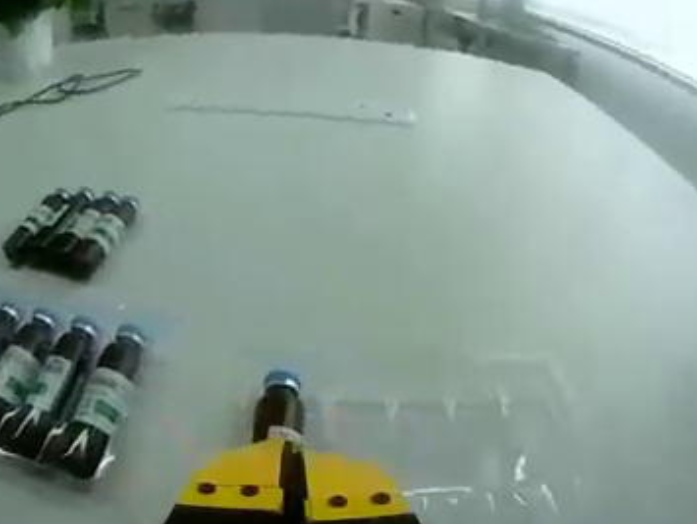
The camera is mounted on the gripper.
Pixel (533, 44) lies at roughly 53 inches from the camera.
From where the picture was taken, pixel (375, 348) is about 8 inches away.
Checking pixel (423, 326) against pixel (399, 32), the farther from the camera turns out to be pixel (399, 32).
Between pixel (399, 32) and pixel (126, 297), the distance is 110 inches.
